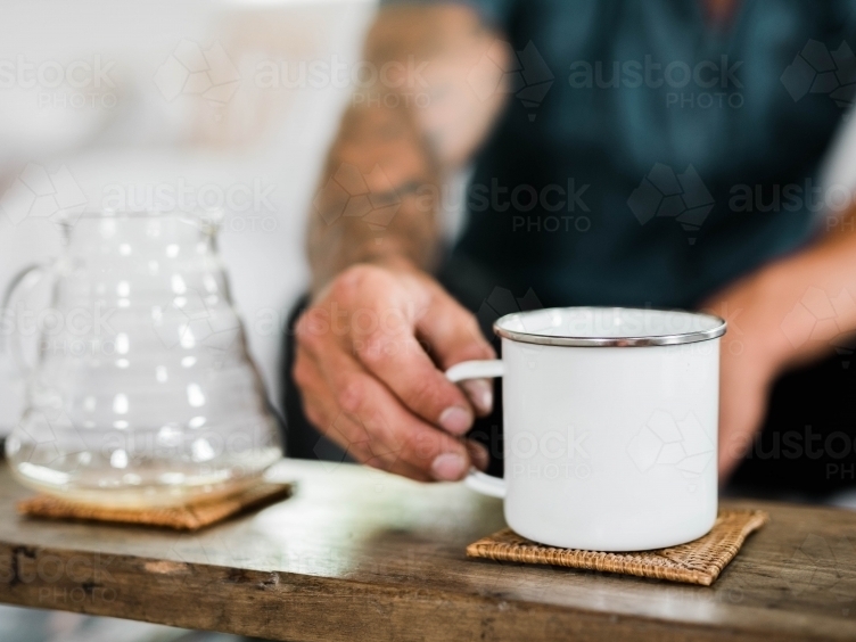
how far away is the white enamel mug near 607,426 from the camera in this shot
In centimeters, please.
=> 56.5 centimeters
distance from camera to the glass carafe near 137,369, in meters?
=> 0.652 meters
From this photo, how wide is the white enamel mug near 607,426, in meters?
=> 0.092 meters
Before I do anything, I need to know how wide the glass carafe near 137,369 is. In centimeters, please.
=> 12.9 centimeters
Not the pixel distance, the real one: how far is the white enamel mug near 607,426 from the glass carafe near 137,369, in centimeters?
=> 21.2 centimeters
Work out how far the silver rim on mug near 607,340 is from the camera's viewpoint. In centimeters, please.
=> 55.9 centimeters
